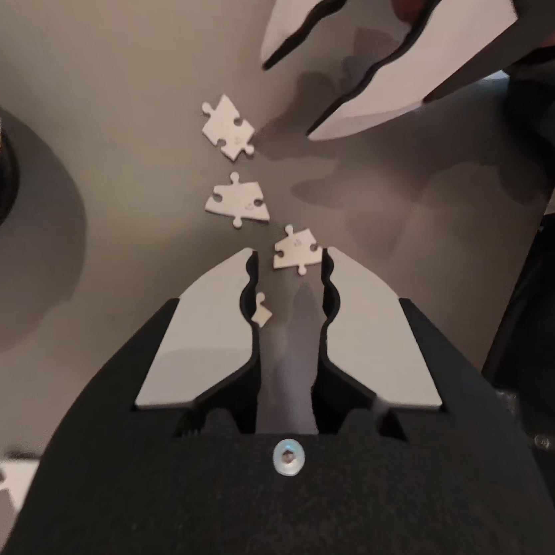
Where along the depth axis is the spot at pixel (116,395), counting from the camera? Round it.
around 7 centimetres
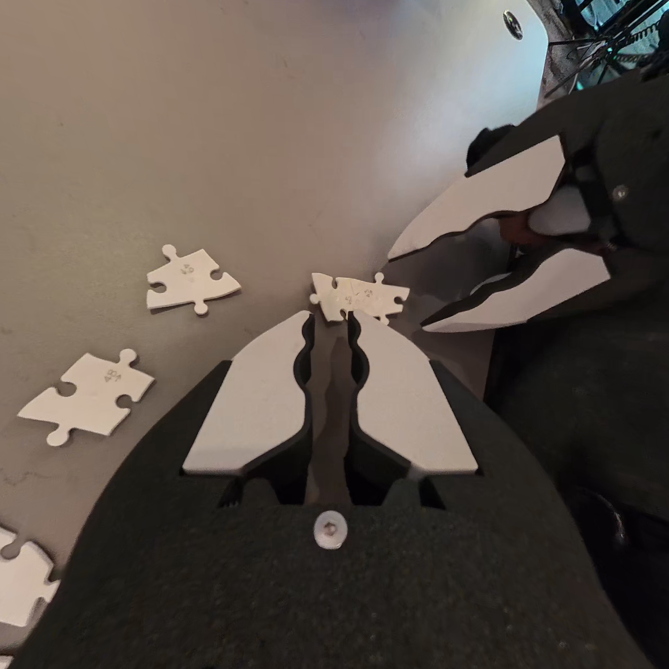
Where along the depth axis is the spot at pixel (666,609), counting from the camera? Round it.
around 13 centimetres
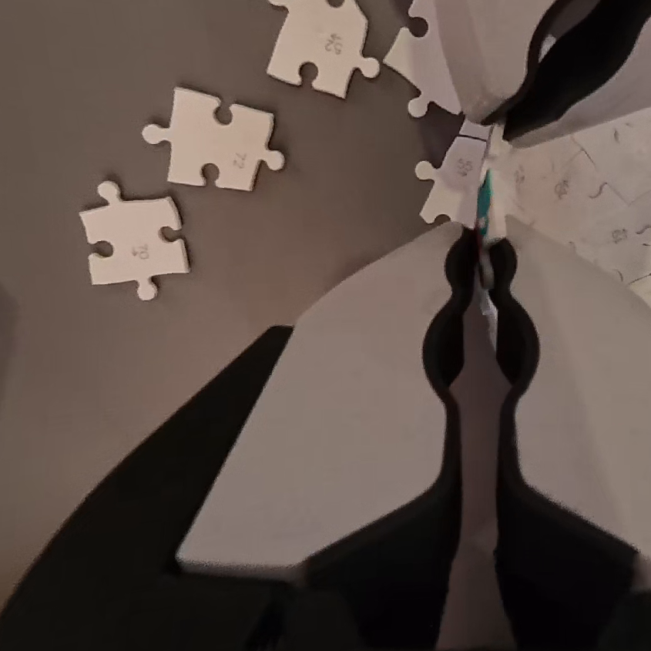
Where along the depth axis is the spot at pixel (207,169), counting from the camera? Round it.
around 20 centimetres
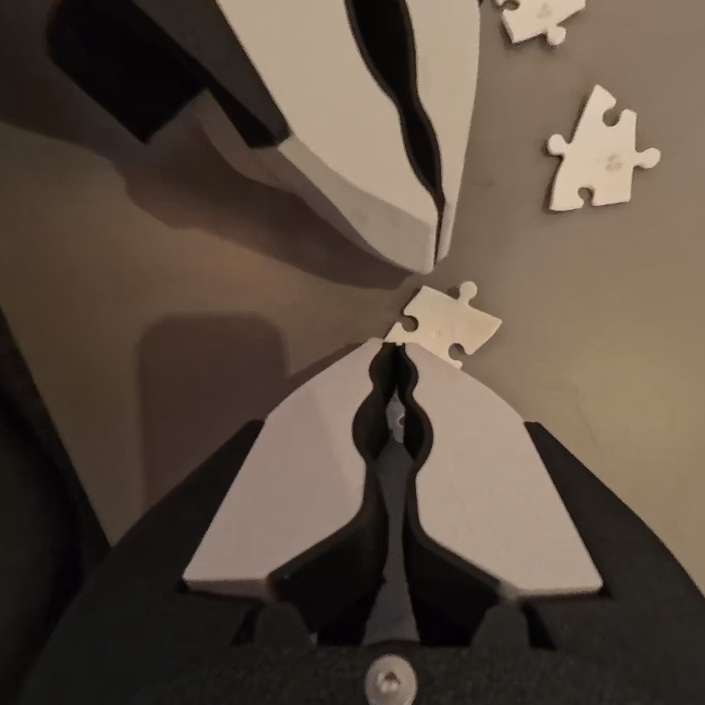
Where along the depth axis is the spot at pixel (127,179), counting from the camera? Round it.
around 17 centimetres
